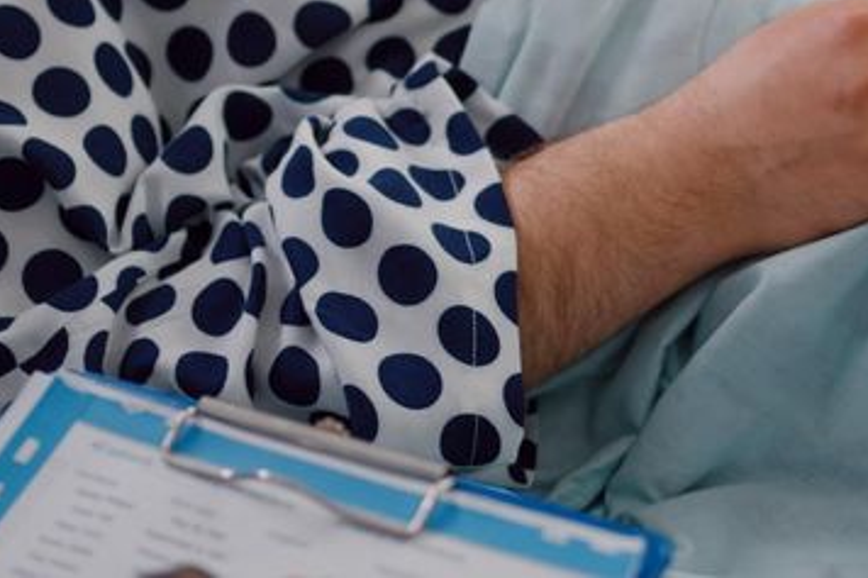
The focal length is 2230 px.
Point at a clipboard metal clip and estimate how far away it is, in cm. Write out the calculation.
Position in the image: (313, 442)
Edges: (169, 428), (440, 501)
Size in pixels = √((440 - 169)² + (501 - 428)²) = 281 px
Actual size ≈ 10.5 cm
Depth = focal length × actual size / size in pixels = 2230 × 10.5 / 281 = 83.3 cm
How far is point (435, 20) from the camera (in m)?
1.107
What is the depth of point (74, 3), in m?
1.029
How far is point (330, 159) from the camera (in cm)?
99.5
